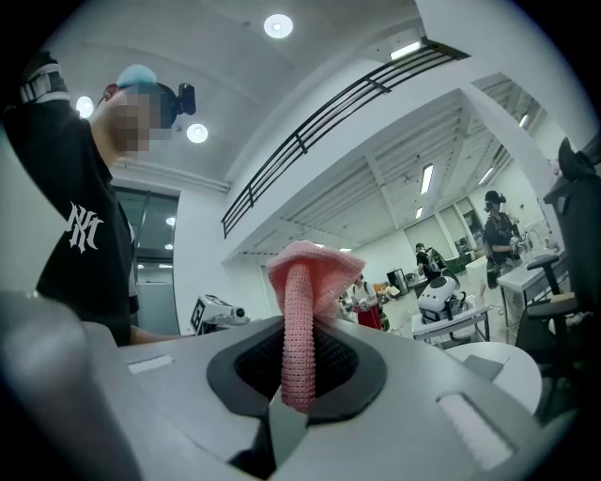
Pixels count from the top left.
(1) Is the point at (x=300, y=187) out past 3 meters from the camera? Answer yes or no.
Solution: No.
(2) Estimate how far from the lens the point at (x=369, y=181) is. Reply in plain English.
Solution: It's about 2.53 meters away.
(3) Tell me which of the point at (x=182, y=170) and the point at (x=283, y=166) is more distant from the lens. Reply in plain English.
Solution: It would be the point at (x=182, y=170).
